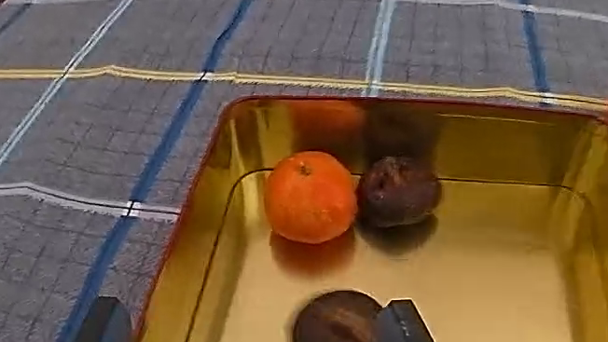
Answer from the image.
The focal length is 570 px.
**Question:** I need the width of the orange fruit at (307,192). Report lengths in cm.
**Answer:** 3.9 cm

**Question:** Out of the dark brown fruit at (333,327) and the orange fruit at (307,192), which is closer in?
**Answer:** the dark brown fruit

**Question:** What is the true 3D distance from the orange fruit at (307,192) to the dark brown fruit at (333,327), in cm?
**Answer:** 6.2 cm

